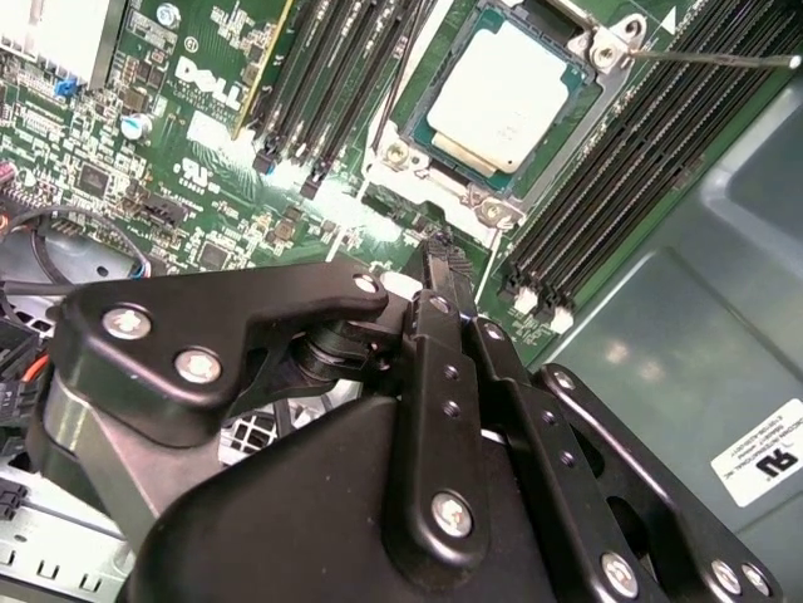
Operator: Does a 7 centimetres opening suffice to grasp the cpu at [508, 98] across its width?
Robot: yep
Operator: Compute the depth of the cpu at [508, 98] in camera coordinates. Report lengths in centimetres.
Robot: 18.5 centimetres
